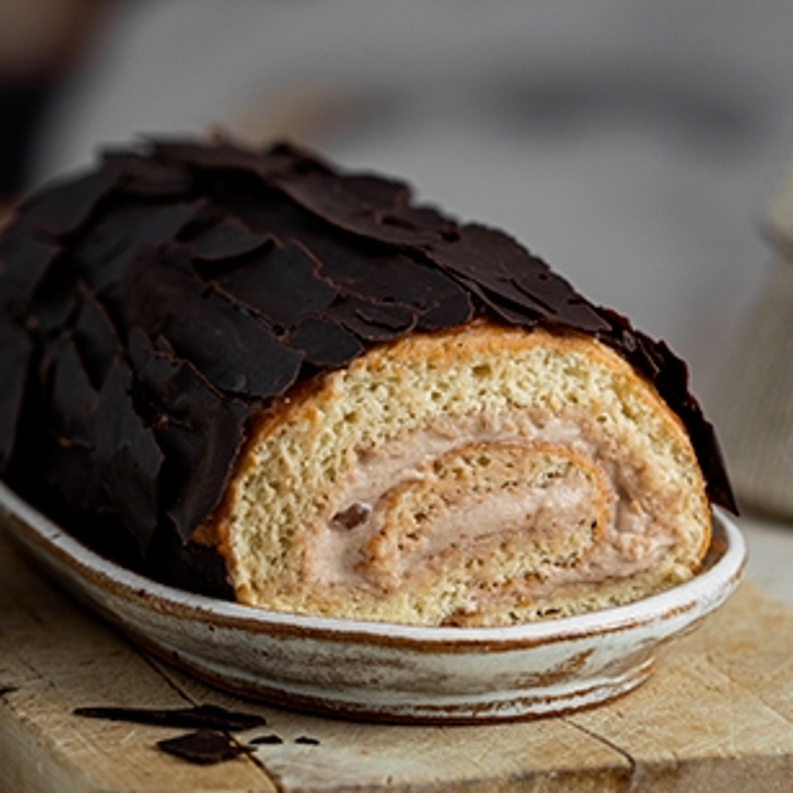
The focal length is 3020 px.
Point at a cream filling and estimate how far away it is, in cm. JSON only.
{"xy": [492, 510], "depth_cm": 62.1}
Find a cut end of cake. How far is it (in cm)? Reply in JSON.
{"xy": [463, 486], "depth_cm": 61.8}
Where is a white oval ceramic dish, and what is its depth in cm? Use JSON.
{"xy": [368, 649], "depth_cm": 59.6}
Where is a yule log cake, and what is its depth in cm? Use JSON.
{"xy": [326, 396], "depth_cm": 60.6}
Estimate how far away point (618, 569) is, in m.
0.632
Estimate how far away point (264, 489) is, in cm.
60.7
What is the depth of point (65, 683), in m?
0.628
